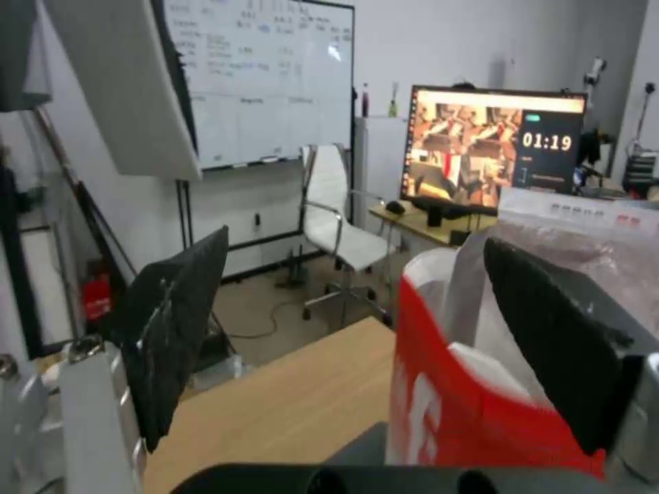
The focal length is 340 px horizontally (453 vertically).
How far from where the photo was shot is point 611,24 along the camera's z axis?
4748mm

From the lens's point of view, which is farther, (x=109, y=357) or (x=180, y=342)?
(x=180, y=342)

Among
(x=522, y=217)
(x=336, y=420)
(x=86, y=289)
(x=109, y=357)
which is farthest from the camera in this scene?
(x=86, y=289)

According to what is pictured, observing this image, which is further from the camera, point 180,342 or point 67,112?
point 67,112

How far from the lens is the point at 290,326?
2.548 m

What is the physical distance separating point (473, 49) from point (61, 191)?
4380mm

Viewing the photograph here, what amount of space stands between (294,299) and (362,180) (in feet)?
4.206

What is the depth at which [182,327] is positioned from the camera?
3.63 inches

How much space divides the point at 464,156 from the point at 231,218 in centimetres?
214.3

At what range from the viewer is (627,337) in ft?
0.251

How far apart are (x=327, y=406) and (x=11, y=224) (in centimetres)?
100.7

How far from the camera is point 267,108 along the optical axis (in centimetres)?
280.1

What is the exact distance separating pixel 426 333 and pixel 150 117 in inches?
58.64

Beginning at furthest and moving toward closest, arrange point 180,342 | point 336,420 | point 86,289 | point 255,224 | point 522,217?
point 255,224 > point 86,289 > point 336,420 > point 522,217 > point 180,342

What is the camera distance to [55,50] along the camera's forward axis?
6.751 feet

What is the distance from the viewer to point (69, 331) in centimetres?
149.2

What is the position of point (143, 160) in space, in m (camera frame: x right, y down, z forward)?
(-0.884, -0.306, 1.571)

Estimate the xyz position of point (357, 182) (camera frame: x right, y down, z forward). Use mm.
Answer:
(301, -522, 3623)

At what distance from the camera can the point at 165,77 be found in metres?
1.309

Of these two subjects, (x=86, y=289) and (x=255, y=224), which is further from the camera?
(x=255, y=224)

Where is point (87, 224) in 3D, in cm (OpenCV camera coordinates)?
(-166.3, -11.7, 226.6)

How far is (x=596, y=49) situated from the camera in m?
4.900

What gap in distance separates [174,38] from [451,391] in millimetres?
2620
